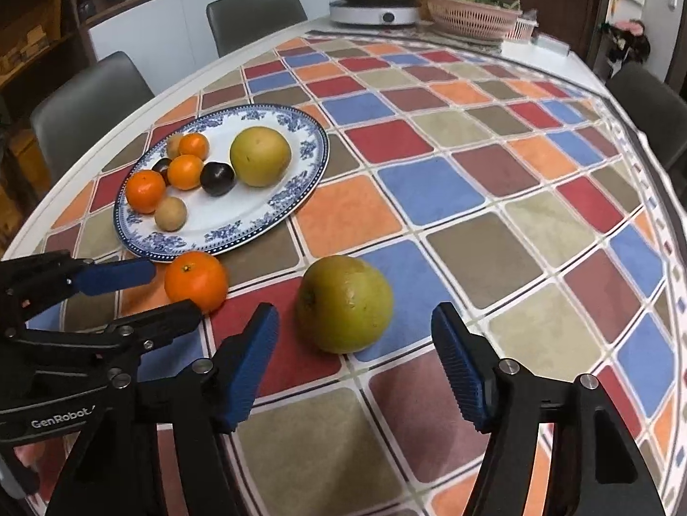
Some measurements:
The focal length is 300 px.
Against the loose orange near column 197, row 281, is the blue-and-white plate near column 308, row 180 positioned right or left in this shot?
right
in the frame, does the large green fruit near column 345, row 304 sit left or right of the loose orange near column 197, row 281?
right
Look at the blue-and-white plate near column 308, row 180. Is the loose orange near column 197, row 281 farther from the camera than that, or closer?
closer
